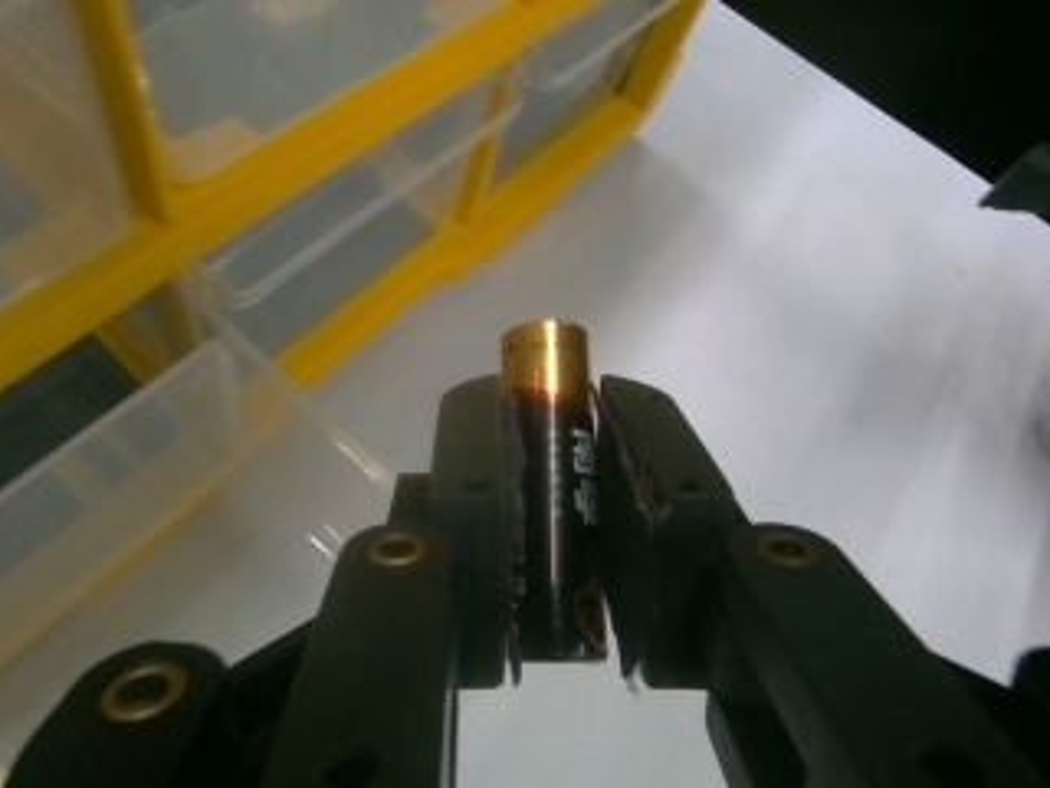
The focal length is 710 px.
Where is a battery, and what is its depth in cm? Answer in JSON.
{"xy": [556, 595], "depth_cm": 8.1}
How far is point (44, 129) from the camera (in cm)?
11.3
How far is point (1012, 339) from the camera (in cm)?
35.6
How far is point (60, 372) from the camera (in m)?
0.230
